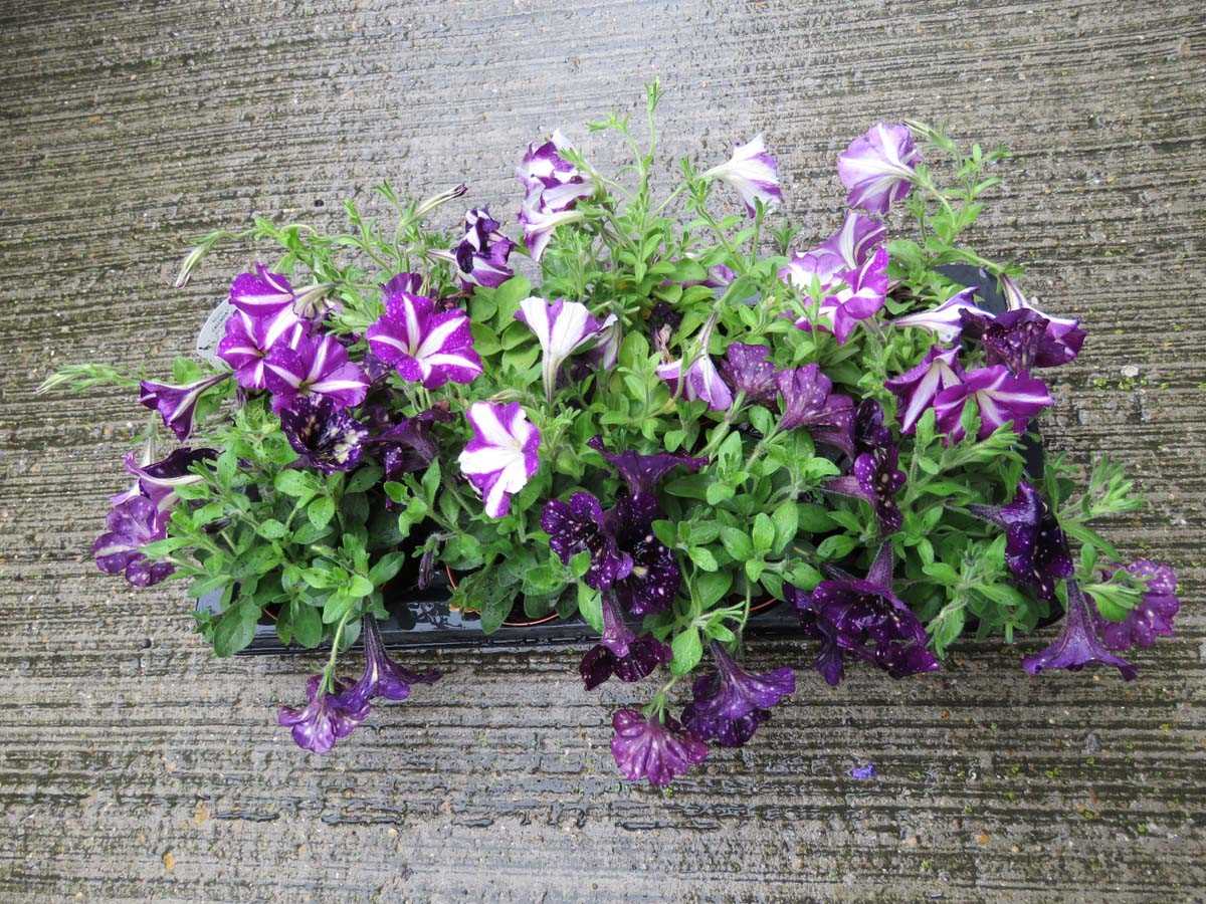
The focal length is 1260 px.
Prompt: Is the purple and white striped flower located at column 499, row 453 the larger one, or is the tray of petunias located at column 635, row 439?
Response: the tray of petunias

Prompt: For this image, determine the depth of the trumpet-shaped bloom located at column 1030, row 540. Measure in centimetres.
Response: roughly 58.9 centimetres

Prompt: How far does the camera sit from the tray of petunias located at column 635, row 439 in centimetres?
Response: roughly 66.3 centimetres

Prompt: What's the minimum gripper opening that fits around the speckled purple flower located at column 863, row 623 in centimetres?
Response: roughly 7.1 centimetres

